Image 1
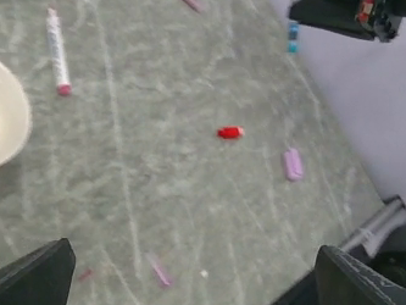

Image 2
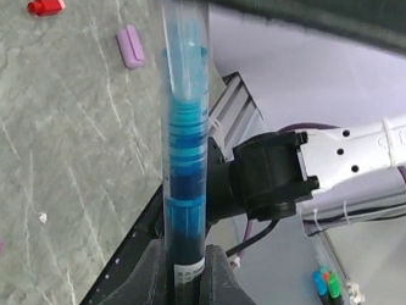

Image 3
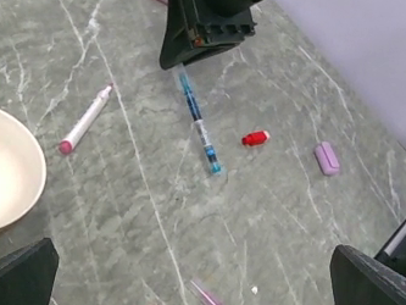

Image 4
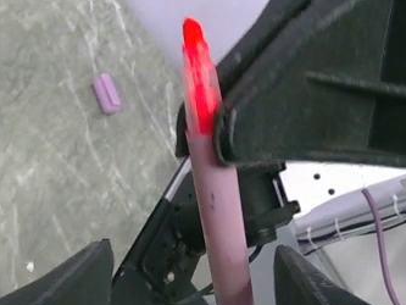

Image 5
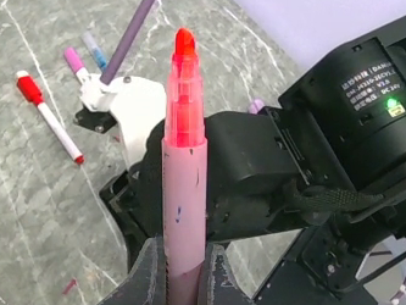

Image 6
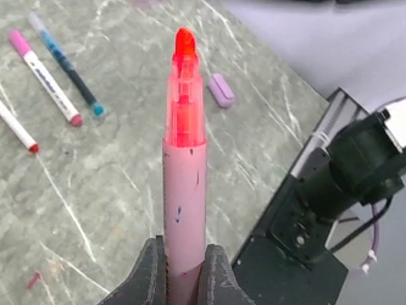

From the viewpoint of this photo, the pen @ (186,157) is 113 millimeters away.
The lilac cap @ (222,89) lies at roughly 627 millimeters from the camera.
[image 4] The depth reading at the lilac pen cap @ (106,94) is 560 millimeters.
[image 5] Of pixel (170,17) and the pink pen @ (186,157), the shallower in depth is the pink pen @ (186,157).
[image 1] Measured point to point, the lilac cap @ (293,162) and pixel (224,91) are 138 millimeters apart.
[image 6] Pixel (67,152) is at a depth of 467 millimeters.
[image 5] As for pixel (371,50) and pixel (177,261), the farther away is pixel (371,50).
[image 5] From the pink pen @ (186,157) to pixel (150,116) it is 215 millimeters.
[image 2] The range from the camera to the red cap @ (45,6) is 442 millimeters.
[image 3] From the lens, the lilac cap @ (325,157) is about 637 millimeters away.
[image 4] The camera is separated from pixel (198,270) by 571 millimeters.
